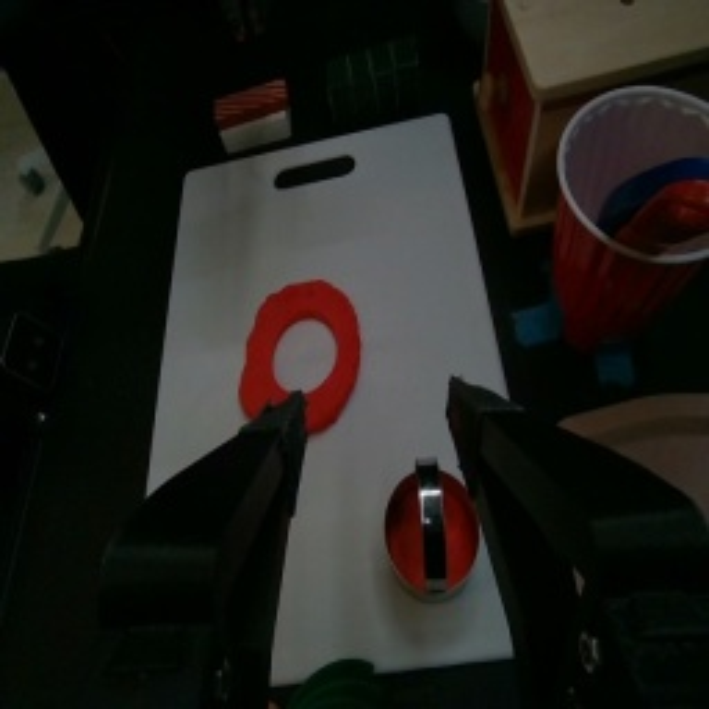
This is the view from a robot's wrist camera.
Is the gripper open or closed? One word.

Open

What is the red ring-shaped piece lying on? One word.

Board

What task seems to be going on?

A round cutter is being used to cut shapes out of red dough.

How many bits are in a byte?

Eight bits

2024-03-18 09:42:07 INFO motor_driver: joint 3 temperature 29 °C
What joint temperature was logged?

29 °C

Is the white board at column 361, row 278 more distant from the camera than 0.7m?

No

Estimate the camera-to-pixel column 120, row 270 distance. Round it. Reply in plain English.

Pixel column 120, row 270 sits about 0.43m away.

